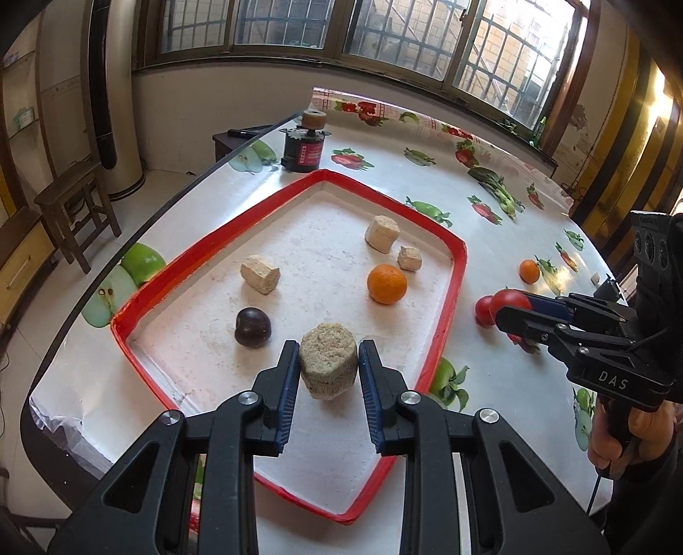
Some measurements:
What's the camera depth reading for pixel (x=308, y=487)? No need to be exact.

0.13m.

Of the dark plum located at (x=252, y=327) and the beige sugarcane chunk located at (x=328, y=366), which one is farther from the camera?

The dark plum.

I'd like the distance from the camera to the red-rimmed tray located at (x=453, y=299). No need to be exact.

0.22m.

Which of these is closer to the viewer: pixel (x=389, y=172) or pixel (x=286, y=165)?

Pixel (x=286, y=165).

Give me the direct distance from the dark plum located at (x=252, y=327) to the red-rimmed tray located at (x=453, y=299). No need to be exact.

0.17m.

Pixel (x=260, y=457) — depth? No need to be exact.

0.14m.

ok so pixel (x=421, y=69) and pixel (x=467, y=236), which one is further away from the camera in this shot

Pixel (x=421, y=69).

